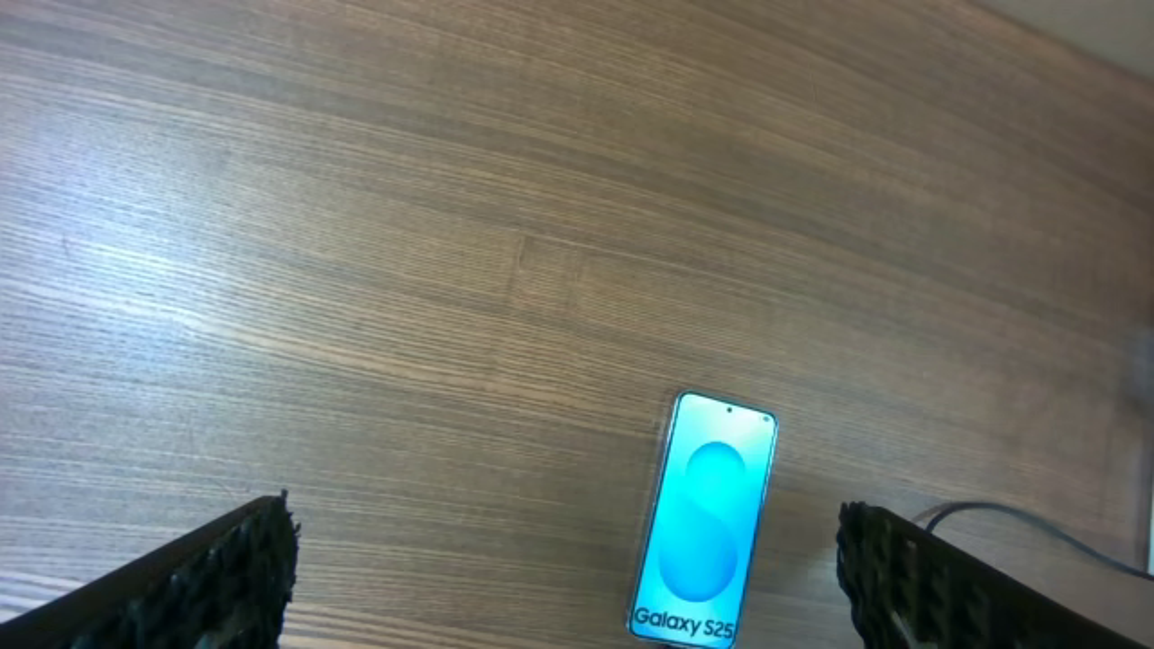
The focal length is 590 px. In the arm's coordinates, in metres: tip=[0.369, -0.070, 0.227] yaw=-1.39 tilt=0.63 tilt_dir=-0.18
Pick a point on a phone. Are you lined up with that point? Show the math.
Phone: at (723, 433)
Where the gripper would land if lowered straight down: (467, 440)
Gap right in the picture ≈ 0.155 m
Gap up in the picture ≈ 0.003 m
Picture right, in the arm's axes = (cos(yaw), sin(yaw)) = (cos(-1.39), sin(-1.39)) = (0.180, -0.984)
Picture up, in the arm's axes = (-sin(yaw), cos(yaw)) = (0.984, 0.180)
Move = gap right * picture right + gap up * picture up = 0.155 * (0.180, -0.984) + 0.003 * (0.984, 0.180) = (0.031, -0.152) m
New position = tip + move = (0.369, -0.070) + (0.031, -0.152) = (0.400, -0.222) m
Length of the move = sqrt(0.031^2 + (-0.152)^2) = 0.155 m
Lined up (within 0.02 m)? 0.155 >= 0.02, so no
